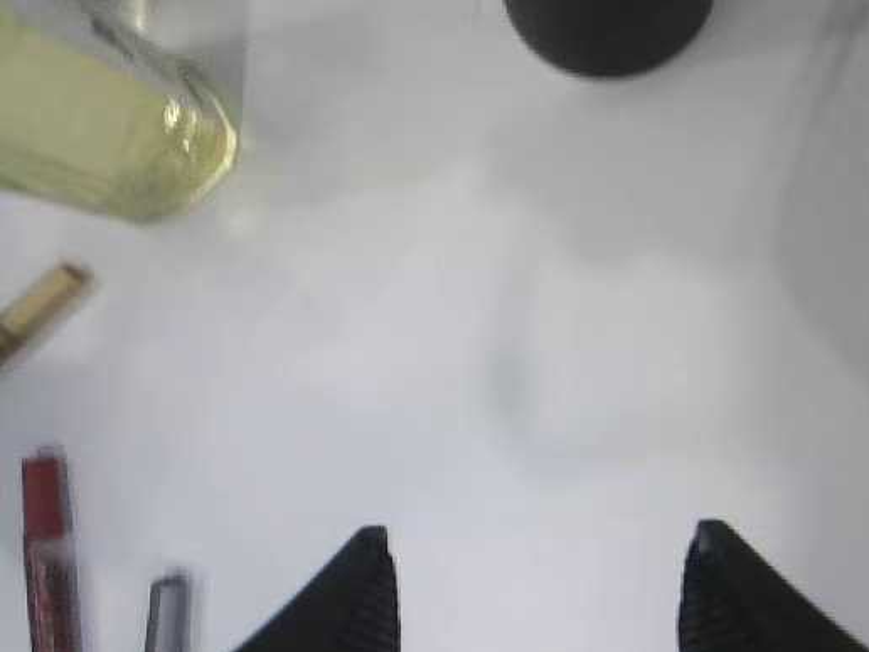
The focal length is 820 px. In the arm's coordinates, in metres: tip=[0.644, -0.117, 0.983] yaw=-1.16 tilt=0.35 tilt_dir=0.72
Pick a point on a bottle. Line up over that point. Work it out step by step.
Bottle: at (101, 118)
Where the gripper would land: (580, 394)
Gap right in the picture ≈ -0.139 m
Gap up in the picture ≈ 0.088 m
Picture right, in the arm's axes = (cos(yaw), sin(yaw)) = (cos(-1.16), sin(-1.16)) = (0.399, -0.917)
Picture up, in the arm's axes = (-sin(yaw), cos(yaw)) = (0.917, 0.399)
Move = gap right · picture right + gap up · picture up = -0.139 · (0.399, -0.917) + 0.088 · (0.917, 0.399) = (0.025, 0.163) m
Target = tip + move = (0.644, -0.117) + (0.025, 0.163) = (0.669, 0.046) m
Length of the move = √(0.025² + 0.163²) = 0.165 m
Lined up before moving (within 0.02 m)? 0.165 ≥ 0.02, so no
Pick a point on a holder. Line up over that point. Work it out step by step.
Holder: at (608, 34)
Where the gripper would land: (580, 394)
Gap right in the picture ≈ 0.010 m
Gap up in the picture ≈ 0.120 m
Picture right, in the arm's axes = (cos(yaw), sin(yaw)) = (cos(-1.16), sin(-1.16)) = (0.399, -0.917)
Picture up, in the arm's axes = (-sin(yaw), cos(yaw)) = (0.917, 0.399)
Move = gap right · picture right + gap up · picture up = 0.010 · (0.399, -0.917) + 0.120 · (0.917, 0.399) = (0.114, 0.039) m
Target = tip + move = (0.644, -0.117) + (0.114, 0.039) = (0.758, -0.078) m
Length of the move = √(0.114² + 0.039²) = 0.120 m
Lined up before moving (within 0.02 m)? 0.120 ≥ 0.02, so no
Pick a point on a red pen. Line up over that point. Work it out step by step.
Red pen: at (51, 590)
Where the gripper would land: (580, 394)
Gap right in the picture ≈ -0.200 m
Gap up in the picture ≈ -0.076 m
Picture right, in the arm's axes = (cos(yaw), sin(yaw)) = (cos(-1.16), sin(-1.16)) = (0.399, -0.917)
Picture up, in the arm's axes = (-sin(yaw), cos(yaw)) = (0.917, 0.399)
Move = gap right · picture right + gap up · picture up = -0.200 · (0.399, -0.917) + (-0.076) · (0.917, 0.399) = (-0.149, 0.153) m
Target = tip + move = (0.644, -0.117) + (-0.149, 0.153) = (0.495, 0.036) m
Length of the move = √((-0.149)² + 0.153²) = 0.214 m
Lined up before moving (within 0.02 m)? 0.214 ≥ 0.02, so no
